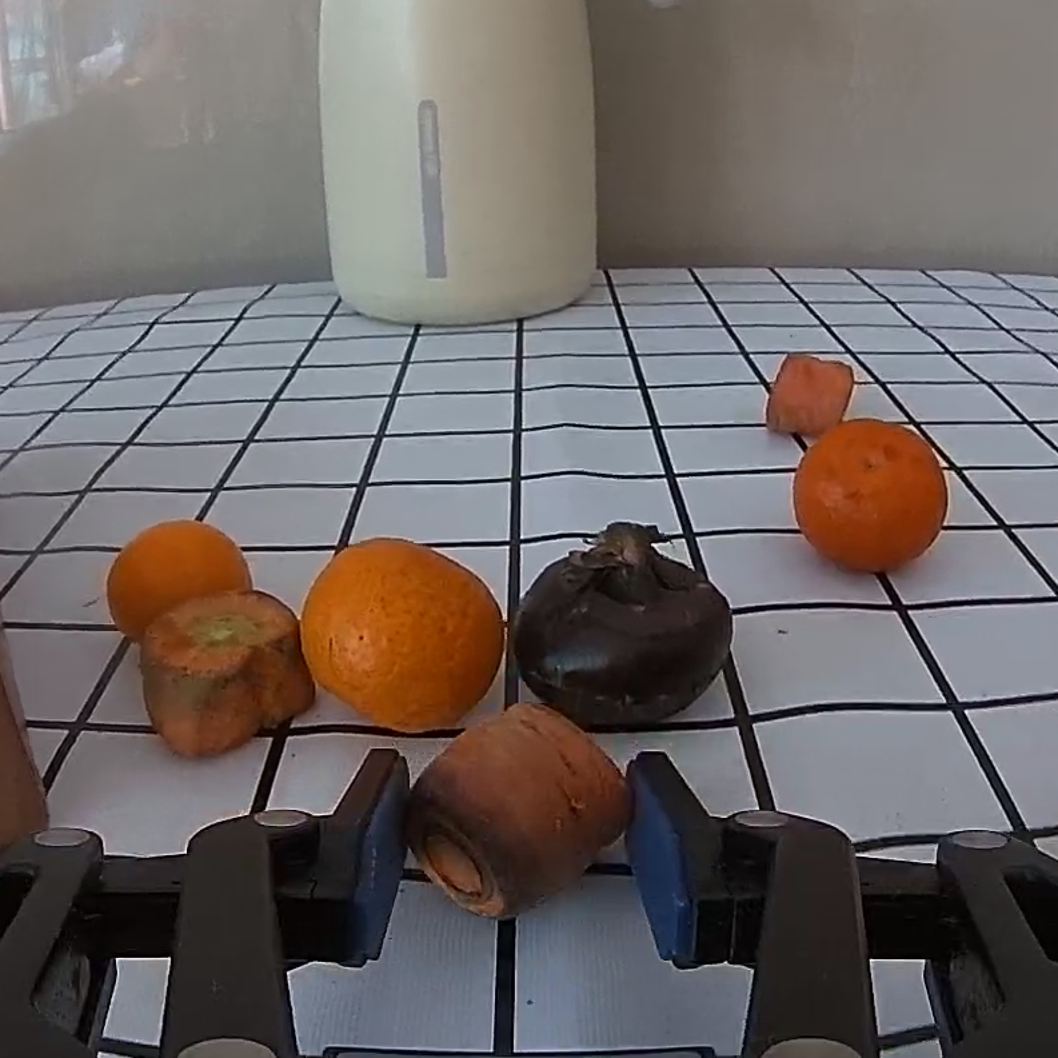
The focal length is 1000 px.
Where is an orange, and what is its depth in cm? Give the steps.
Position in the image: (404, 635)
Edges: (318, 575), (486, 690)
Size in the image = √((486 − 318)² + (690 − 575)²) = 204 px
True size ≈ 3.9 cm
Depth = focal length × true size ÷ size in the image = 1000 × 3.9 ÷ 204 = 19.1 cm
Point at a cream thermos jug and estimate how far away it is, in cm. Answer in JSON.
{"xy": [456, 75], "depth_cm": 39.6}
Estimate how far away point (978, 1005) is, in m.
0.071
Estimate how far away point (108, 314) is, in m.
0.510
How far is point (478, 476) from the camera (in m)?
0.306
